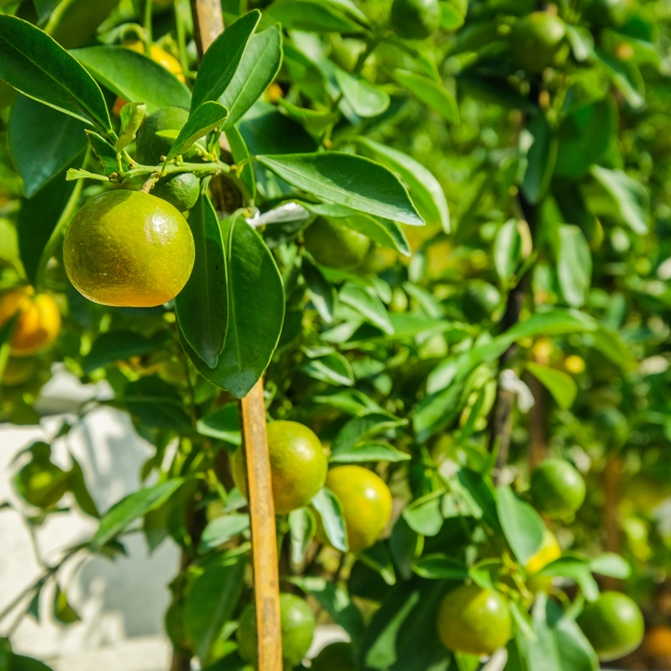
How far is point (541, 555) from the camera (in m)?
0.519
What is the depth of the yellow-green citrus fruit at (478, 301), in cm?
51.3
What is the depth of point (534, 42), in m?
0.511
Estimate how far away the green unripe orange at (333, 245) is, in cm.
38.3
